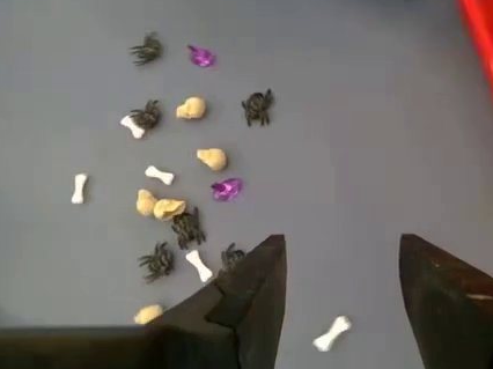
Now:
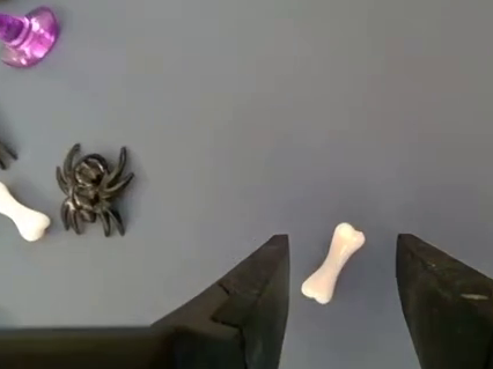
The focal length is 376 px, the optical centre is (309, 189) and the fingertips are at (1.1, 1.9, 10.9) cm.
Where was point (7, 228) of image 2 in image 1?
[194, 272]
